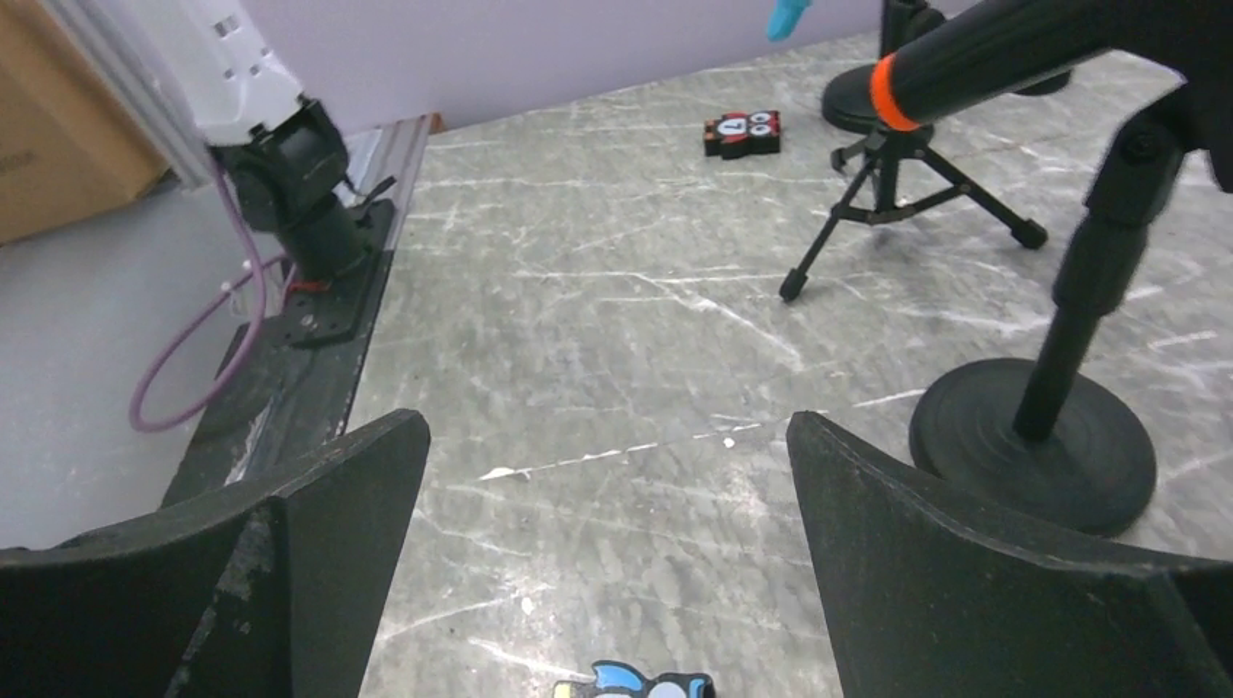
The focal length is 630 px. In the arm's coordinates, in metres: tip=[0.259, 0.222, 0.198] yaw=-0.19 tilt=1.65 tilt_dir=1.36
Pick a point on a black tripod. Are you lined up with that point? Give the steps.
Black tripod: pixel (889, 191)
Going straight down, the gripper lands at: (691, 684)
Gap right in the image ~ 0.164 m
Gap up in the image ~ 0.292 m
Image right, in the arm's axes = (cos(yaw), sin(yaw)) = (cos(-0.19), sin(-0.19)) = (0.982, -0.189)
Image up, in the arm's axes = (-sin(yaw), cos(yaw)) = (0.189, 0.982)
Move = gap right * image right + gap up * image up = 0.164 * (0.982, -0.189) + 0.292 * (0.189, 0.982) = (0.216, 0.256) m
New position = tip + move = (0.259, 0.222) + (0.216, 0.256) = (0.475, 0.478) m
Length of the move = sqrt(0.216**2 + 0.256**2) = 0.335 m
Lined up (within 0.02 m)? 0.335 >= 0.02, so no
